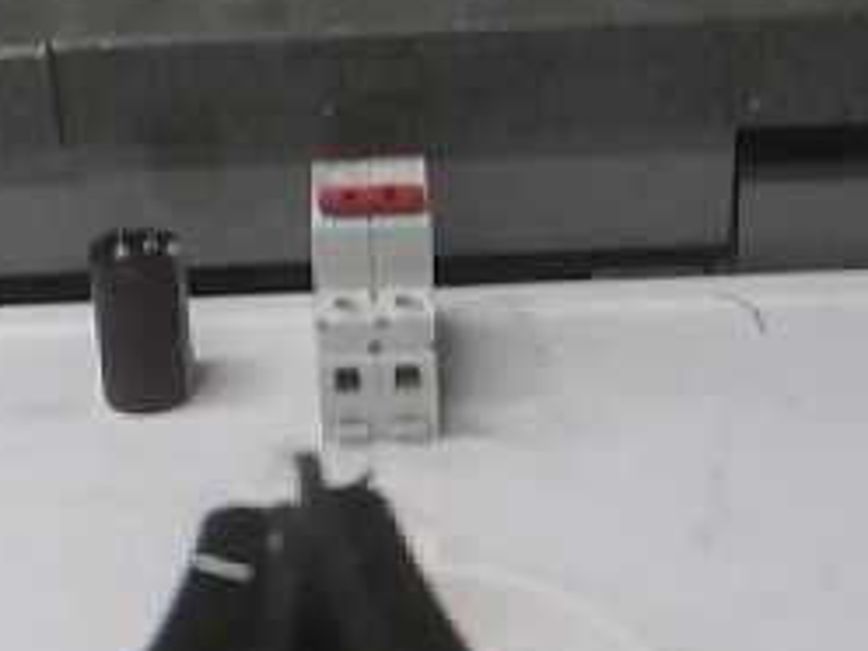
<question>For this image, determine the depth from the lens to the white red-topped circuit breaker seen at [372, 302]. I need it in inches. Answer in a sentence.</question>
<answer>From the lens, the white red-topped circuit breaker seen at [372, 302] is about 19.9 in away.</answer>
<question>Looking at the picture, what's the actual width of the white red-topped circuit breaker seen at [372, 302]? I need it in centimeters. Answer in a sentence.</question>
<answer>Side to side, the width of the white red-topped circuit breaker seen at [372, 302] is about 3.4 cm.</answer>
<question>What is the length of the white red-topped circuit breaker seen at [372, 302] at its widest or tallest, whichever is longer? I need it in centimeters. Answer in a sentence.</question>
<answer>From one end to the other, the white red-topped circuit breaker seen at [372, 302] is roughly 8.4 cm.</answer>
